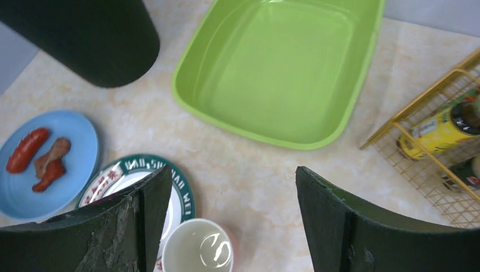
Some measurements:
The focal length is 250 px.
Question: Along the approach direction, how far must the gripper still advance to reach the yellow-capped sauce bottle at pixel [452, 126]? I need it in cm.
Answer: 8.9

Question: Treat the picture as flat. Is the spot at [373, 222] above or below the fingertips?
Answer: below

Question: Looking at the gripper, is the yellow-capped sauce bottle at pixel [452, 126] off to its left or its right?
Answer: right

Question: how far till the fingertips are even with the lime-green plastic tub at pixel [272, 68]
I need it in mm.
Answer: 320

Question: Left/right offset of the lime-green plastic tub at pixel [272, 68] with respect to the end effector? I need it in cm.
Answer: right 6.6

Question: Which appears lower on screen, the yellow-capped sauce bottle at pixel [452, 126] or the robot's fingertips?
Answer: the robot's fingertips

